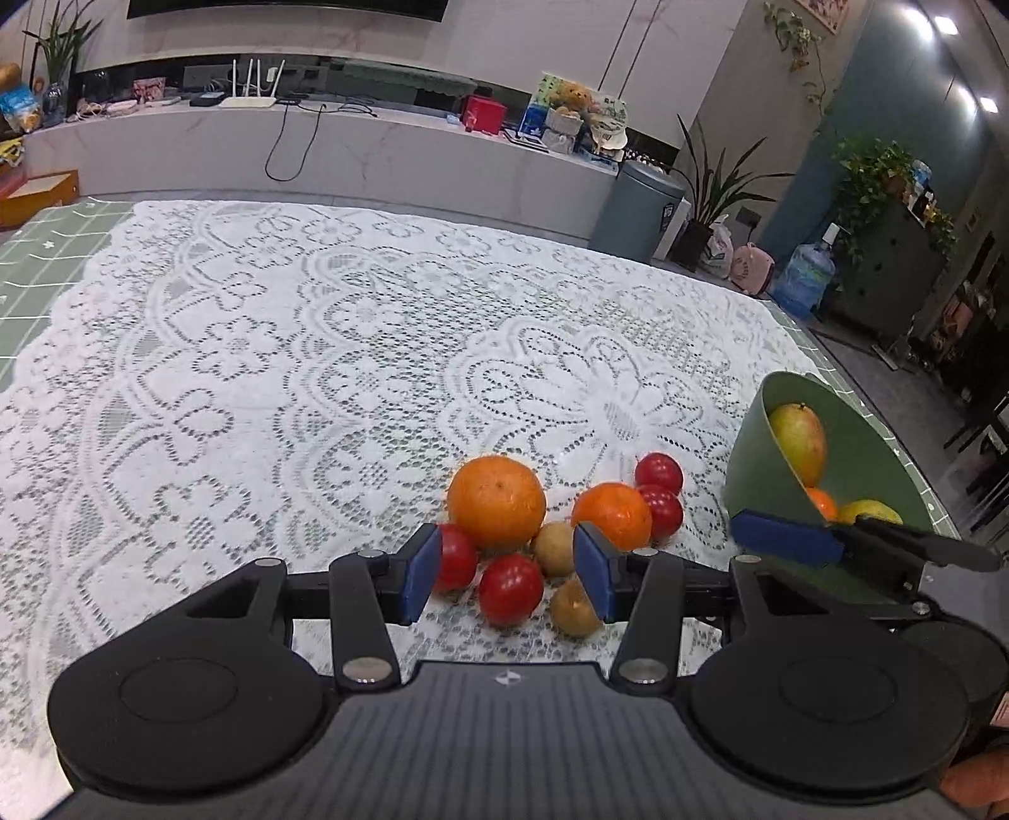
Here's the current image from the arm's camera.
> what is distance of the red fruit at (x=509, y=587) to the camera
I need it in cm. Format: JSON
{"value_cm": 19.5}
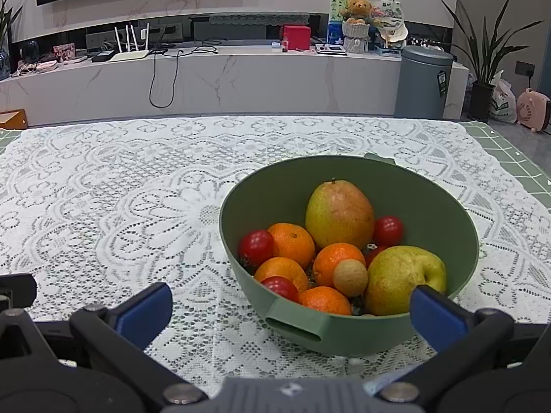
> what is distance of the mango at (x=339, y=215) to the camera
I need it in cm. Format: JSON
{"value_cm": 31.8}
